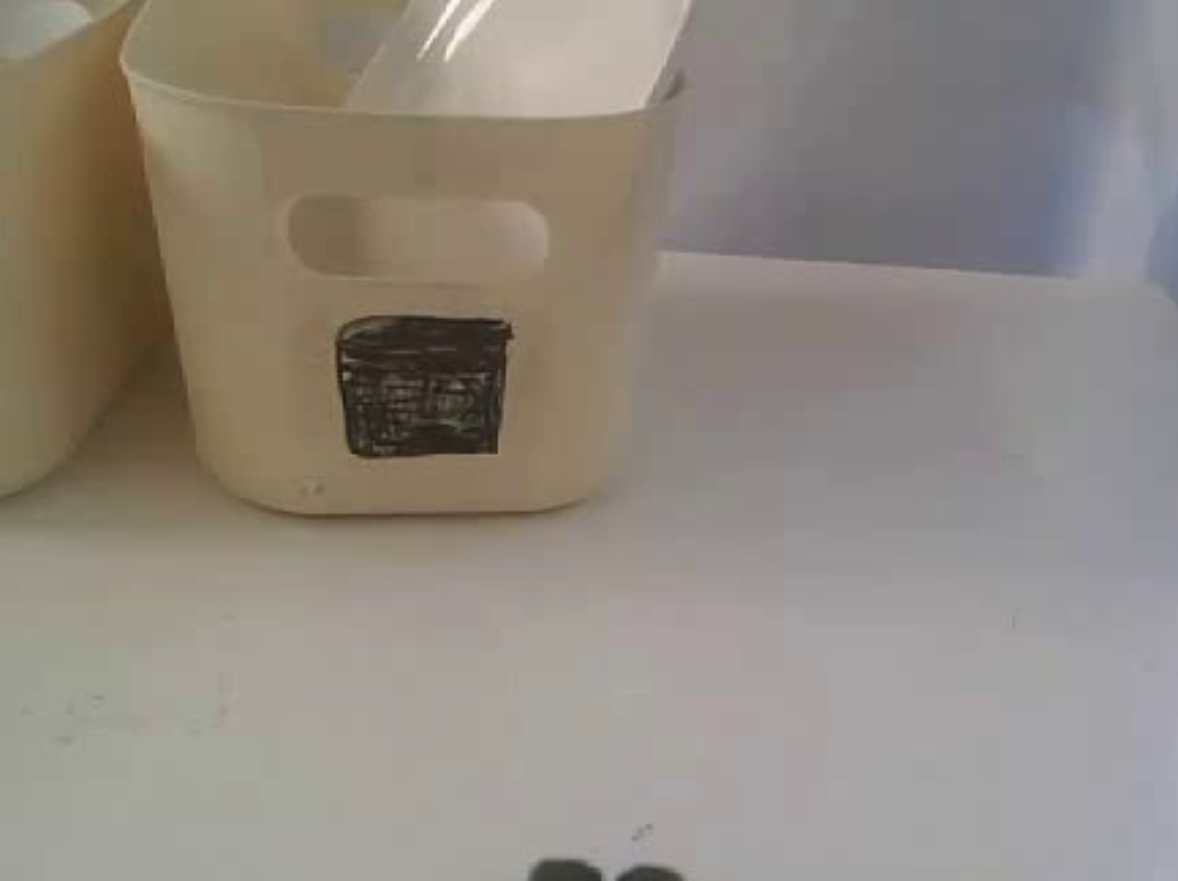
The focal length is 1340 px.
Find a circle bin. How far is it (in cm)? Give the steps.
Position in the image: (406, 295)
Endpoints: (164, 255), (654, 255)
Apparent size = 654 - 164 = 490 px
Real size ~ 15.9 cm
Distance = focal length * real size / apparent size = 1340 * 15.9 / 490 = 43.5 cm
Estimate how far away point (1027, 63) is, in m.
0.696
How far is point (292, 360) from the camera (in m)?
0.446
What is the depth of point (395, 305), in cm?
43.4
